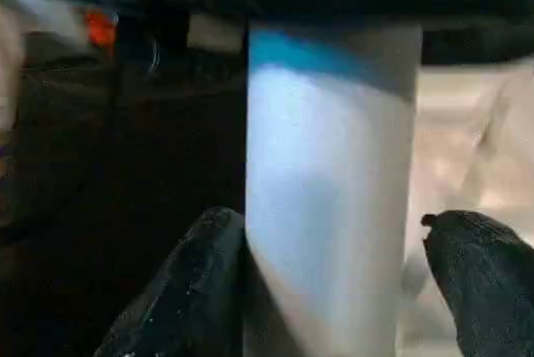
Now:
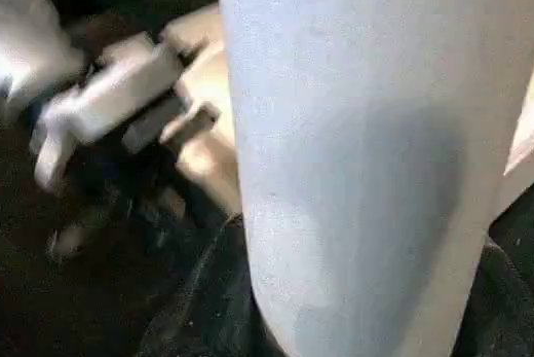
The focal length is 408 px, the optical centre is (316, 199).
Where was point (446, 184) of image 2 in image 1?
moved
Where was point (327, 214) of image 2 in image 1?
moved
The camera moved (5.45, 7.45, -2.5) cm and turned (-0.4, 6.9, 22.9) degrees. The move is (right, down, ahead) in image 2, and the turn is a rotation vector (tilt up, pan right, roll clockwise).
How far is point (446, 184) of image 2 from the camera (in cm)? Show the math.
Same point in image 1: it moved, so can't triangulate
Estimated depth ≈ 5.6 cm
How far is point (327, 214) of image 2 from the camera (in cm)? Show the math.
Same point in image 1: it moved, so can't triangulate
Estimated depth ≈ 5.7 cm
